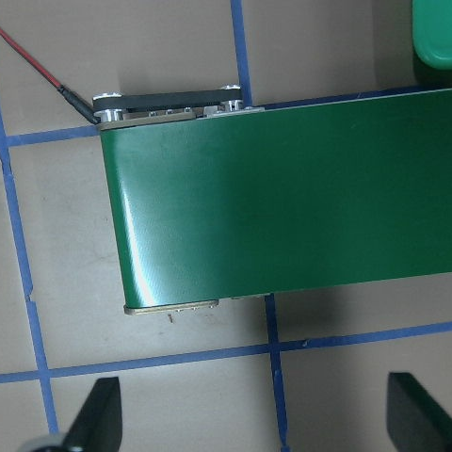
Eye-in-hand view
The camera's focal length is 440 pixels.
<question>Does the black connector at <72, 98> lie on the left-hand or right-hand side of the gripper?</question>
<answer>Left.</answer>
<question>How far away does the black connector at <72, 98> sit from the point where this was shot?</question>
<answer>About 41.0 cm.</answer>
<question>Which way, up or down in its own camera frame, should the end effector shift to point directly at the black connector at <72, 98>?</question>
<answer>Up.</answer>
